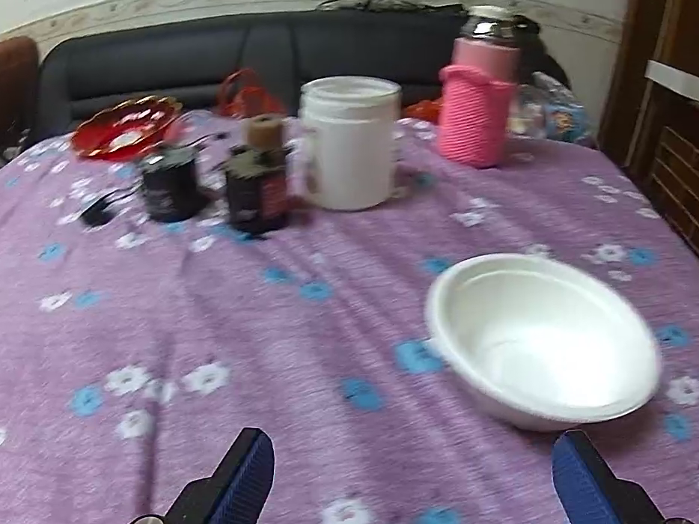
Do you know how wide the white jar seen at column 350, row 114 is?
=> around 3.0 inches
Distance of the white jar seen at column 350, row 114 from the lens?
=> around 13.6 inches
